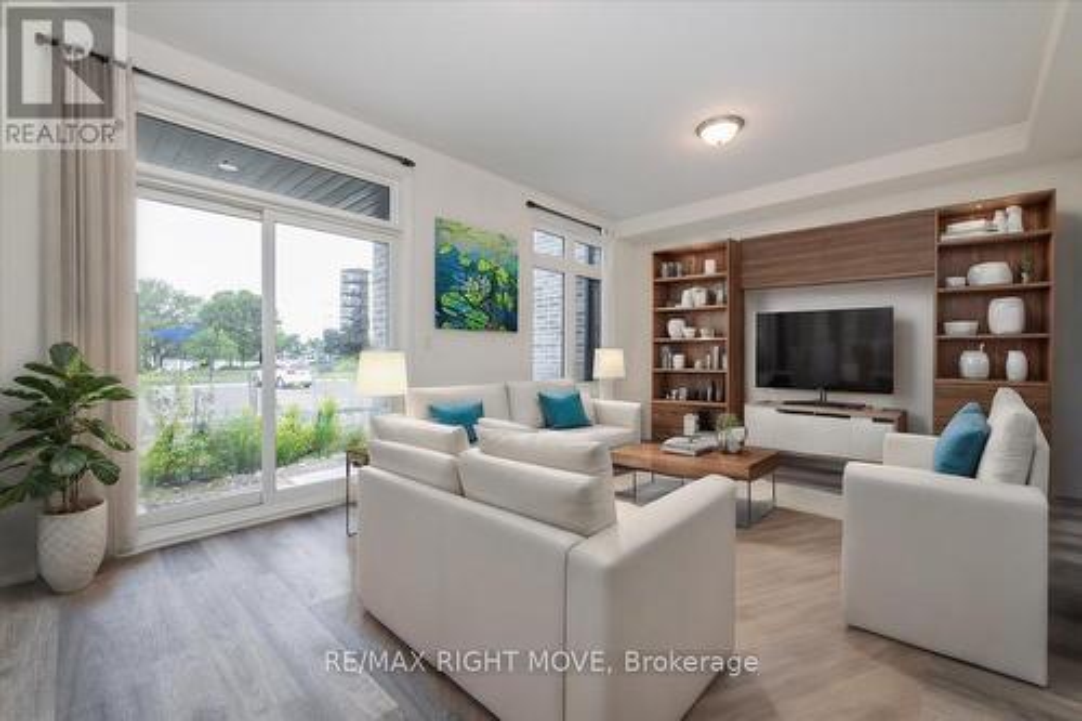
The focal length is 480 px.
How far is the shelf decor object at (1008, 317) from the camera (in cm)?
384.4
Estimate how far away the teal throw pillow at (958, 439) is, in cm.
197.0
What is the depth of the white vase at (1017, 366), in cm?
381.2
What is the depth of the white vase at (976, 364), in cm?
400.4
